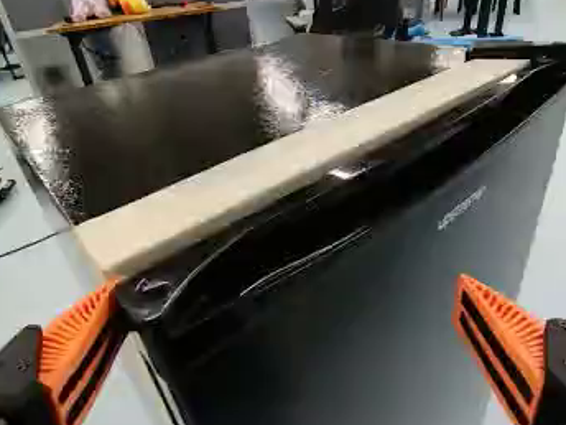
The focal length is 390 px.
Q: Looking at this photo, what's the depth of the spot at pixel column 176, row 107?
A: 34.0 cm
Q: distance from camera to the spot at pixel column 69, row 10?
A: 261.6 cm
Q: how far past the spot at pixel column 385, row 335 is the spot at pixel column 122, row 7, depth-wise
A: 222.2 cm
Q: What distance is the spot at pixel column 176, row 109 from the camera at?
A: 33.6 cm
Q: Verify: the spot at pixel column 347, row 12 has smaller depth from the camera than the spot at pixel column 114, row 280. True or false?
A: false
Q: Find the distance between the spot at pixel column 347, row 12 and the spot at pixel column 385, row 335.
A: 185.0 cm
